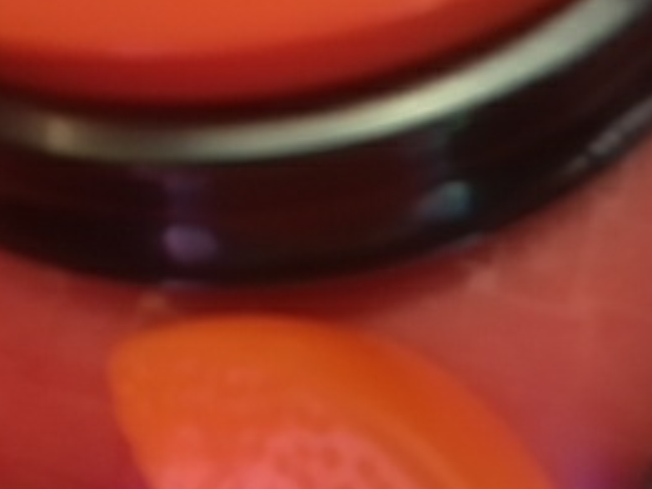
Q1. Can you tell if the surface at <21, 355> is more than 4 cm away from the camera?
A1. yes

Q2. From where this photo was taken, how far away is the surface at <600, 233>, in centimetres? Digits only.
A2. 6.7

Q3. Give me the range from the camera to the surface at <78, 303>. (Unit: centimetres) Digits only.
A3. 6.8

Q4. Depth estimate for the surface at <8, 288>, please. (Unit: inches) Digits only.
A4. 2.7

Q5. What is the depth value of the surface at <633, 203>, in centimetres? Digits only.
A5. 6.7

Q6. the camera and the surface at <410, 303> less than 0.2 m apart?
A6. yes

